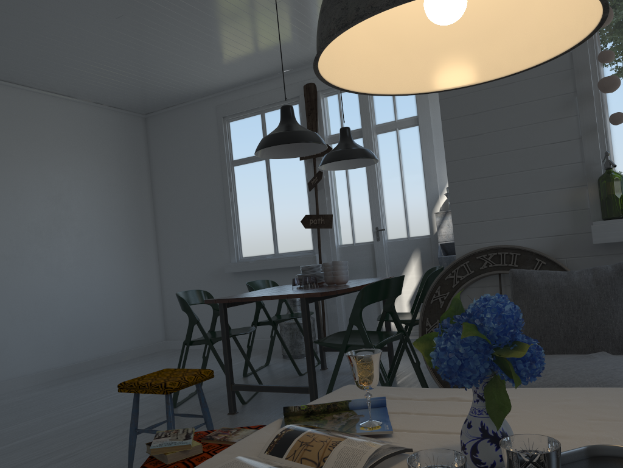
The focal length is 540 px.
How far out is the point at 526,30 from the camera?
1.32 metres

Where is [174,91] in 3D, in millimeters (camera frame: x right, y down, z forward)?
(-1904, -2116, 7518)

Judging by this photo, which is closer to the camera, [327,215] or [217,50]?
[217,50]

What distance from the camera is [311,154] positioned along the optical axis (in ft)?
16.5

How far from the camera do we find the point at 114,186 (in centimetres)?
783

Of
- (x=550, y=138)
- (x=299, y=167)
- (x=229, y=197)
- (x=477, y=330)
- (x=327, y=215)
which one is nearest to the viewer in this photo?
(x=477, y=330)

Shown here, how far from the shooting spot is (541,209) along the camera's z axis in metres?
3.51

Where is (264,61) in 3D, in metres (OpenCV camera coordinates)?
(-0.59, -2.27, 6.74)

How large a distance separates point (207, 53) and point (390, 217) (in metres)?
2.91

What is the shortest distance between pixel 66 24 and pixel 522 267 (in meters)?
4.71

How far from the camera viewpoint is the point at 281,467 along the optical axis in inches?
45.7

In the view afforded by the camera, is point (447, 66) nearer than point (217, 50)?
Yes

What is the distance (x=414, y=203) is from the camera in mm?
6433

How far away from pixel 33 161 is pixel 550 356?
637 cm

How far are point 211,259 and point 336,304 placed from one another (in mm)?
2128

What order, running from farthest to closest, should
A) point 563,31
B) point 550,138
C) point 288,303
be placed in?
point 288,303, point 550,138, point 563,31

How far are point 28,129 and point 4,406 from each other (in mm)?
3364

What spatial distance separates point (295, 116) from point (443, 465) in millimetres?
6648

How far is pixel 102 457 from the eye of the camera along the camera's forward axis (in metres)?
3.59

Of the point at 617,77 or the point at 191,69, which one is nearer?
the point at 617,77

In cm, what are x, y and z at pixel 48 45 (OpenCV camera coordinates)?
(-276, -208, 566)

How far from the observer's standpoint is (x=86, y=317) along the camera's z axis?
23.6ft

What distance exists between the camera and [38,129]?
6867mm
